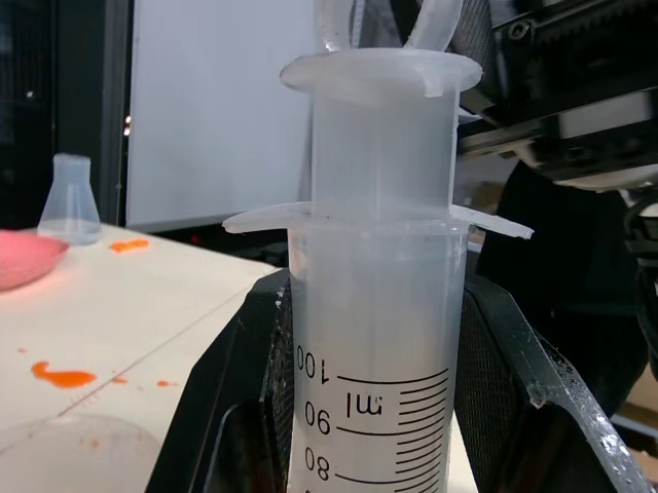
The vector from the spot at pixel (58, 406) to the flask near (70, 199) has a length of 43.2 cm.
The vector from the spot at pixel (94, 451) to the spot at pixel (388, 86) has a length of 30.3 cm.
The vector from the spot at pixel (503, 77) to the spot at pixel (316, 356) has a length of 9.4 cm.
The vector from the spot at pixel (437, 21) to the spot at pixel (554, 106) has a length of 5.5 cm.
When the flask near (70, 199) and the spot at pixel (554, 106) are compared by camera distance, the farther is the flask near (70, 199).
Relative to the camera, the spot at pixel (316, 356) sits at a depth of 7.8 cm.
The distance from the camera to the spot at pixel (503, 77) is 11.4 cm.
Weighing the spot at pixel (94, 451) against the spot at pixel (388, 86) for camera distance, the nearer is the spot at pixel (388, 86).
